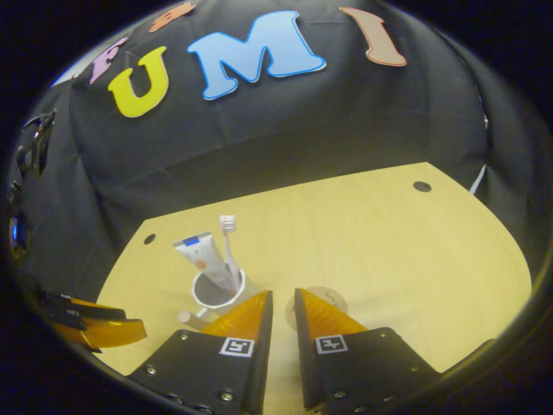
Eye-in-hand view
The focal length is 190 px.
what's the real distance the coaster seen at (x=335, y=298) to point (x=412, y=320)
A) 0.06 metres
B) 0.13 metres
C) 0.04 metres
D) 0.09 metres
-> B)
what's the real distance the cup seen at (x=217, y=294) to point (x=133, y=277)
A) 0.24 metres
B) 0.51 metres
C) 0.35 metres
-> C)
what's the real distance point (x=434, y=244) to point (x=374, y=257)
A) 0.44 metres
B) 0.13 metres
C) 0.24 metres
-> B)
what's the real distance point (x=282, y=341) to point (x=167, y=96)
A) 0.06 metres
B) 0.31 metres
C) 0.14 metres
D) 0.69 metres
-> D)
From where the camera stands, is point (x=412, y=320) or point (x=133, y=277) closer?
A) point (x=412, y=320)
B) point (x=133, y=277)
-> A)
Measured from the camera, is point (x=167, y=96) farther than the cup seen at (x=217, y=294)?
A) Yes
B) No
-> A)
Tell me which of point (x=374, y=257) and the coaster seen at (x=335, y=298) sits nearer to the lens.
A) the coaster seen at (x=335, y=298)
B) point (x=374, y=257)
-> A)
